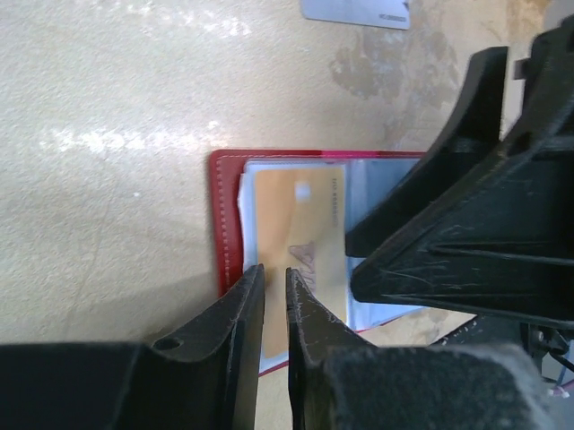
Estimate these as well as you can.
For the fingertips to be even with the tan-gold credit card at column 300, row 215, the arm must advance 3 cm.
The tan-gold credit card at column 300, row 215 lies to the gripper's right.
